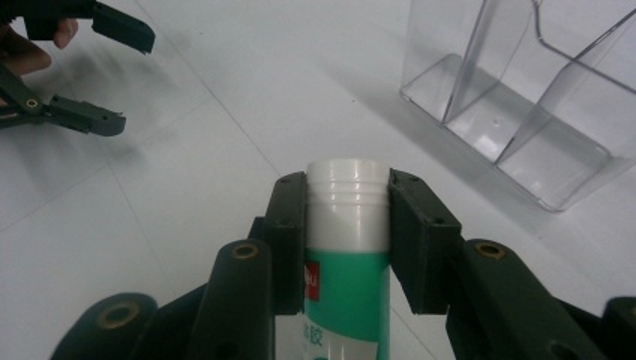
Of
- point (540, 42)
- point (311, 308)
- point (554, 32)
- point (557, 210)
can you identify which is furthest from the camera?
point (554, 32)

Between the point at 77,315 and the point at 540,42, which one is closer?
the point at 540,42

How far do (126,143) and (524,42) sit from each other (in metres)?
0.255

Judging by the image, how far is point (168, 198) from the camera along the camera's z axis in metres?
0.218

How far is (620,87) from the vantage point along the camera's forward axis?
4.49 inches

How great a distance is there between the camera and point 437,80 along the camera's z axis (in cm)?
19.2

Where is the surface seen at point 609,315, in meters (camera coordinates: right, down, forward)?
(0.052, 0.024, 0.057)

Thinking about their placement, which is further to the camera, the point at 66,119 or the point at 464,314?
the point at 66,119

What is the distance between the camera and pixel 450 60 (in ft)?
0.568

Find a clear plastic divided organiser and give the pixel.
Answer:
(527, 143)

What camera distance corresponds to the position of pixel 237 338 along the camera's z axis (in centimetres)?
4.9

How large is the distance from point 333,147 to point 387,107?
0.050 meters

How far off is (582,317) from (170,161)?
0.766 feet

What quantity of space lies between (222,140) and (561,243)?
21.8cm

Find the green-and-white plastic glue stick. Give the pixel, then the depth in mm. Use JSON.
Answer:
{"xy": [345, 255], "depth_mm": 87}

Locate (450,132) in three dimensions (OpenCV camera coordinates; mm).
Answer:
(86, -30, 211)

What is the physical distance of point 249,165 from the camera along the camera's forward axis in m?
0.222

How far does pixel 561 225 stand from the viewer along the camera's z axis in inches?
7.06

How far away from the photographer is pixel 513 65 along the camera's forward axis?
0.143 metres
